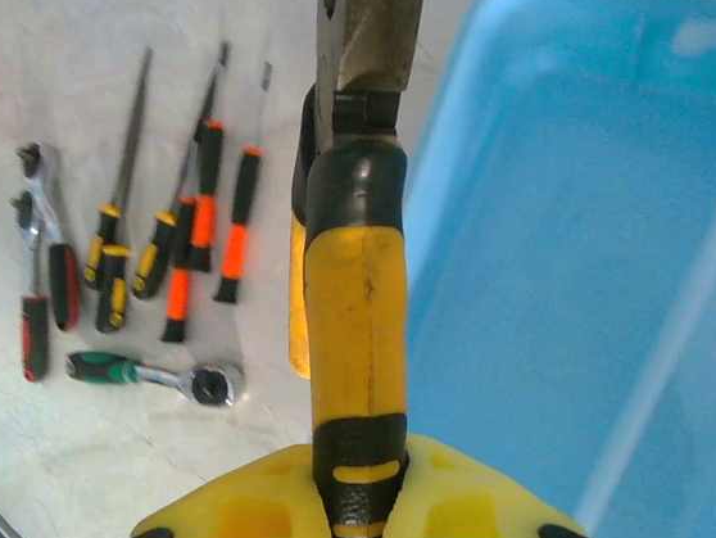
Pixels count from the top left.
<question>How far from the camera would you say the point at (255, 523) is?</question>
<answer>The point at (255, 523) has a depth from the camera of 68mm.</answer>
<question>Find the distance between the point at (193, 66) and the camera.</question>
<answer>The z-distance from the camera to the point at (193, 66) is 330mm.</answer>
<question>If I'm looking through this camera, how far away is the point at (317, 215)?</question>
<answer>The point at (317, 215) appears at a camera distance of 70mm.</answer>
<question>Relative to the camera, is the box at (583, 229) farther off than the point at (282, 220)?</question>
<answer>nope</answer>
<question>Depth to the point at (141, 71), please.</question>
<answer>The range from the camera to the point at (141, 71) is 350mm.</answer>
<question>Which sits further from the lens, the point at (371, 80) or the point at (669, 121)?</question>
<answer>Measured from the camera, the farther of the point at (669, 121) and the point at (371, 80) is the point at (669, 121).</answer>
<question>distance the box at (583, 229) and the point at (669, 121)</question>
<answer>distance from the box at (583, 229) to the point at (669, 121) is roughly 55mm</answer>
